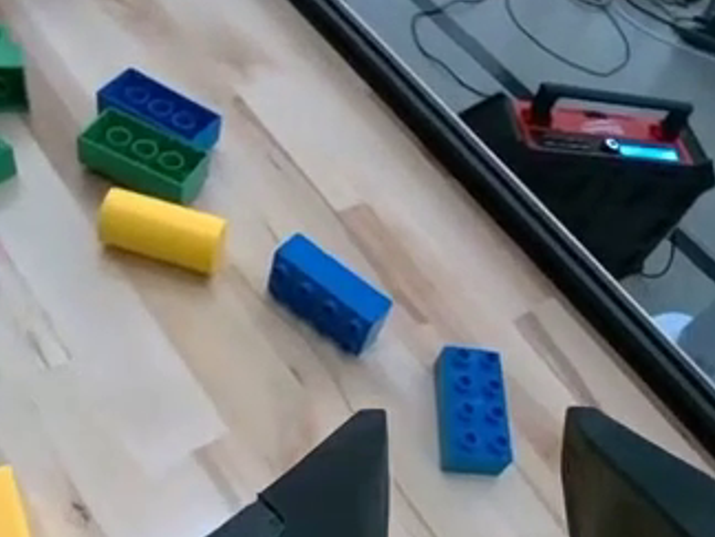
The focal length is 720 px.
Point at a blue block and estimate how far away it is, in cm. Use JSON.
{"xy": [473, 405], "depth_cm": 36.4}
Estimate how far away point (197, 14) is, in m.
0.516
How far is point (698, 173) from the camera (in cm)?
146.8
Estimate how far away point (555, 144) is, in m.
1.354
